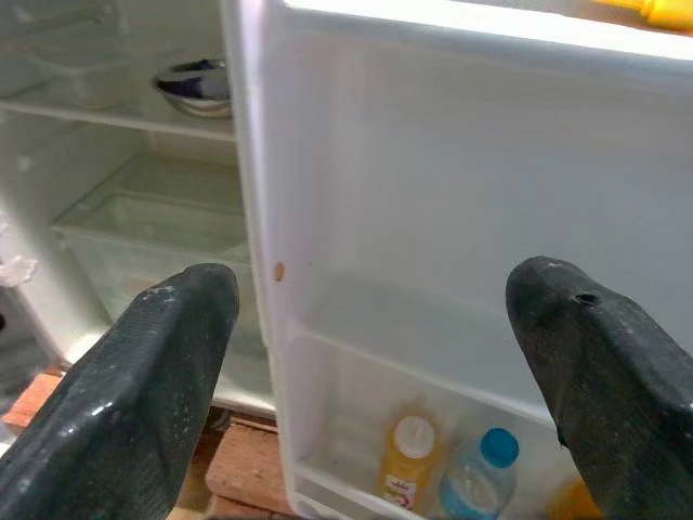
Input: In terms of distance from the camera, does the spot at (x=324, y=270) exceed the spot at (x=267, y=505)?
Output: nope
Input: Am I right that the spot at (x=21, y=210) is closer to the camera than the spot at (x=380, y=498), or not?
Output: nope
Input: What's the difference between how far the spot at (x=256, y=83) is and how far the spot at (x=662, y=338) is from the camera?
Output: approximately 13.1 cm
